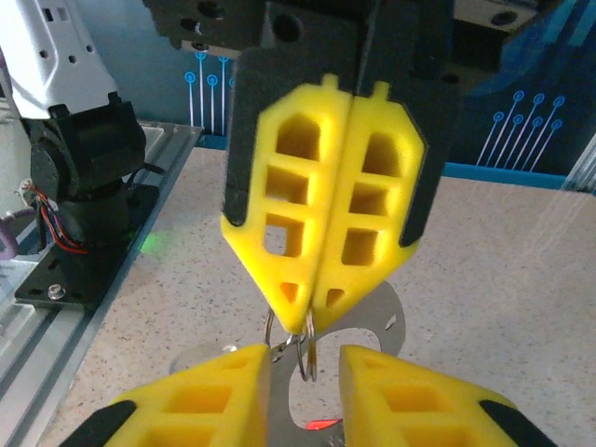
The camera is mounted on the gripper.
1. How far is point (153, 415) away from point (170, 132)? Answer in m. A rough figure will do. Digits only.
0.62
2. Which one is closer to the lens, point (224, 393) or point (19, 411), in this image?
point (224, 393)
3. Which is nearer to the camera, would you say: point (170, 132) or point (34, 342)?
point (34, 342)
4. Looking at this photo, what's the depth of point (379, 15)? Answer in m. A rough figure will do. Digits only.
0.08
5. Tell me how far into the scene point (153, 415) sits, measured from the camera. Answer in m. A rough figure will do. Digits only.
0.06
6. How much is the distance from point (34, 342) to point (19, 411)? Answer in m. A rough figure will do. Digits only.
0.06
